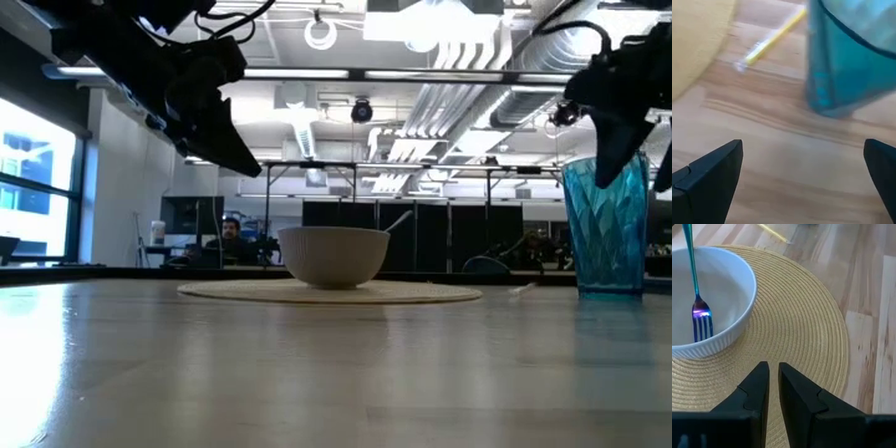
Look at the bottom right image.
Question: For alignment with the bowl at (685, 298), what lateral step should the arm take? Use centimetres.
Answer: Left by 11cm.

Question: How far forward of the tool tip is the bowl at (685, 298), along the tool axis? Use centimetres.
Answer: 18cm.

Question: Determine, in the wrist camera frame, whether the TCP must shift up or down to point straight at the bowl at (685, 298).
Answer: Up.

